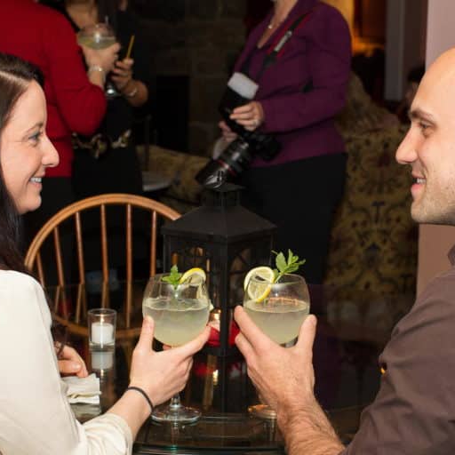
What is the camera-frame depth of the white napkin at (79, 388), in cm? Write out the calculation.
Edge pixels: (64, 388), (100, 388)
True size parallel to the image plane ≈ 6.3 cm
Size in pixels = 100 − 64 = 36 px
Focal length ≈ 980 px
Depth = focal length × true size / size in pixels = 980 × 6.3 / 36 = 171.5 cm
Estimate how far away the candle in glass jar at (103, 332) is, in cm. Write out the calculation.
Edge pixels: (90, 334), (114, 334)
True size parallel to the image plane ≈ 5.0 cm
Size in pixels = 114 − 90 = 24 px
Depth = focal length × true size / size in pixels = 980 × 5.0 / 24 = 204.2 cm
